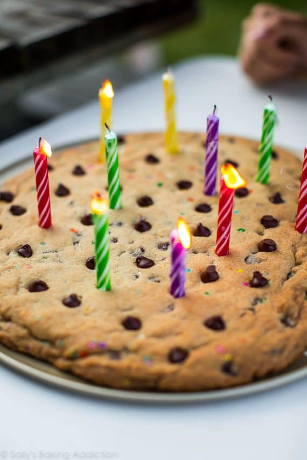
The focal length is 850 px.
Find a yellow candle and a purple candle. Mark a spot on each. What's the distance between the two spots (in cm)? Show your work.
Yellow candle: pixel (170, 112), depth ~ 63.6 cm
Purple candle: pixel (211, 154), depth ~ 58.2 cm
Gap across the image ~ 4.5 cm
Depth gap = 63.6 - 58.2 = 5.4 cm
Straight-line distance = sqrt(gap across the image**2 + depth gap**2) = sqrt(4.5**2 + 5.4**2) = 7.0 cm
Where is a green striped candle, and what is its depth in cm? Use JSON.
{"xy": [101, 241], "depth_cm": 47.7}
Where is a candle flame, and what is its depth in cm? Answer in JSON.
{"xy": [183, 233], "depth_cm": 46.5}
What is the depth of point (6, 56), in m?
0.730
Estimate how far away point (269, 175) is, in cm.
60.9
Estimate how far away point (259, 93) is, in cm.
79.9
